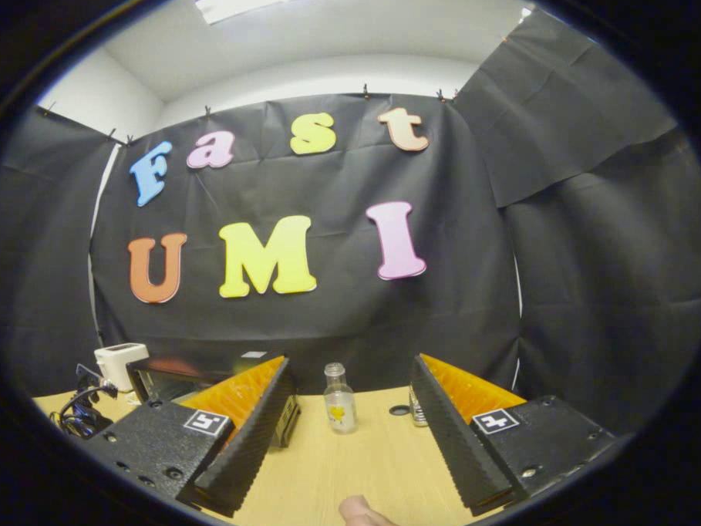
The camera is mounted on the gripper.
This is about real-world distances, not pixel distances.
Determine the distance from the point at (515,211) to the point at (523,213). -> 1.5 inches
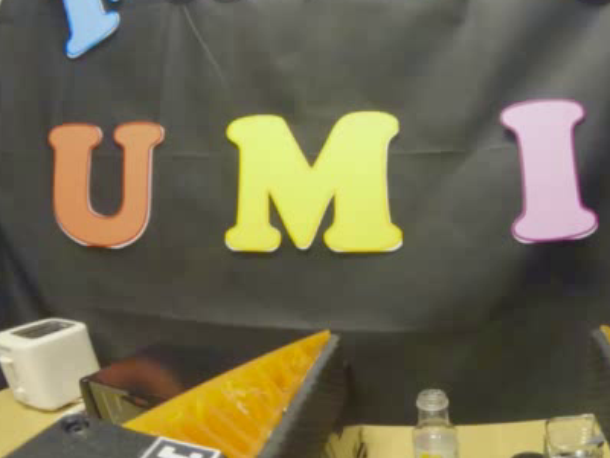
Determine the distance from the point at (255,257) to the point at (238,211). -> 4.2 inches
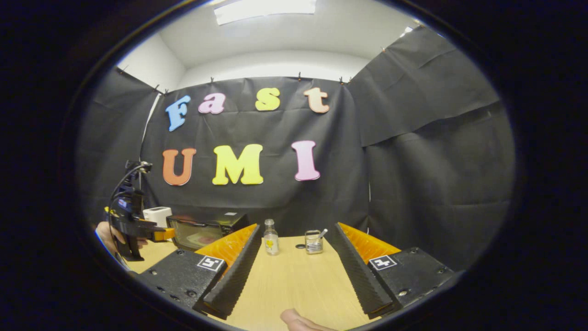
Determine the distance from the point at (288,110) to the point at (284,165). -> 18.7 inches
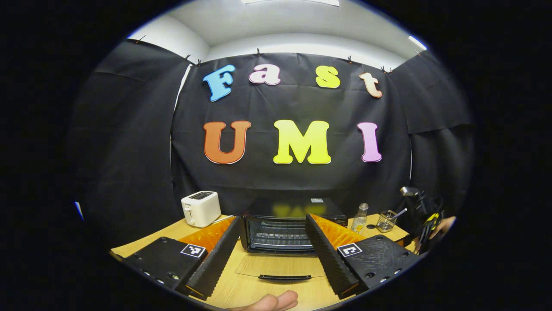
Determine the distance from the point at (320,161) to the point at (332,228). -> 26.5 inches
